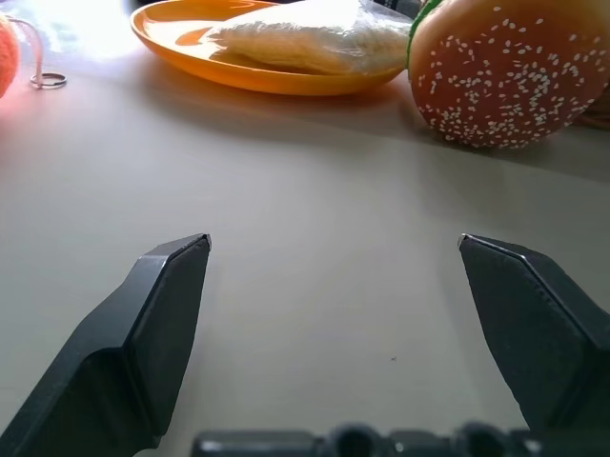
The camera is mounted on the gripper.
Checking: how far is the spot at (x=143, y=443) from my camera right now (cm)? Format: JSON
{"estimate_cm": 6.9}

Checking: how far is the toy burger near (x=505, y=71) from my camera right now (cm)? Format: JSON
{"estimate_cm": 18.2}

Checking: how far is the spot at (x=353, y=304) from my camera right now (cm)? Format: JSON
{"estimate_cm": 13.0}

Checking: how far is the spot at (x=606, y=49) from my camera right now (cm)? Format: JSON
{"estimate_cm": 16.8}

Checking: how far is the spot at (x=370, y=387) from my camera right now (cm)? Format: JSON
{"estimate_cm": 10.7}

Checking: how far is the spot at (x=583, y=314) from my camera right now (cm)? Format: JSON
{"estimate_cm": 6.4}

